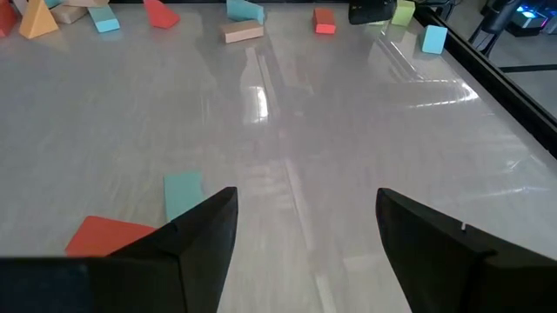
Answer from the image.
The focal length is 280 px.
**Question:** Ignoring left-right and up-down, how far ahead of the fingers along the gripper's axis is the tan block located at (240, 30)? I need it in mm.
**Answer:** 356mm

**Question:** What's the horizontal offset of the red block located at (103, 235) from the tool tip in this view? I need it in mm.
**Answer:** left by 140mm

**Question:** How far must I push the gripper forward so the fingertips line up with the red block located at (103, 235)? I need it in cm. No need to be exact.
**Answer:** 8cm

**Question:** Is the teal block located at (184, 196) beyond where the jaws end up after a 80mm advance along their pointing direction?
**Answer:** yep

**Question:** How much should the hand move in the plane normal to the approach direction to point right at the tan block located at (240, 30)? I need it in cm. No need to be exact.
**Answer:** left by 7cm; up by 8cm

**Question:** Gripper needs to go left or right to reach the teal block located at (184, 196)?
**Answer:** left

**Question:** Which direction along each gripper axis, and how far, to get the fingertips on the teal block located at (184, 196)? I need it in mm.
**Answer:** left by 88mm; down by 59mm; forward by 112mm

